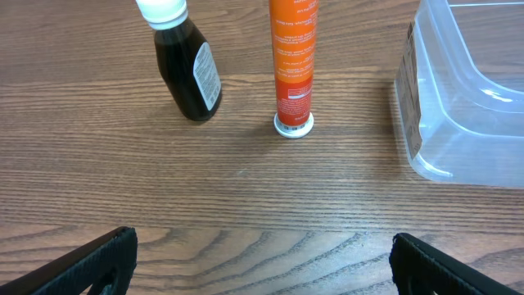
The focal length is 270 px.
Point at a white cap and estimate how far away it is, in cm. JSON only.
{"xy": [162, 16], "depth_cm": 17.0}
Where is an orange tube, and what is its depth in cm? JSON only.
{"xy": [293, 13], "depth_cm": 13.7}
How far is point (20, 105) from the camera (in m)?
0.29
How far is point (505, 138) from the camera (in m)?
0.13
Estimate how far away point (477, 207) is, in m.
0.18
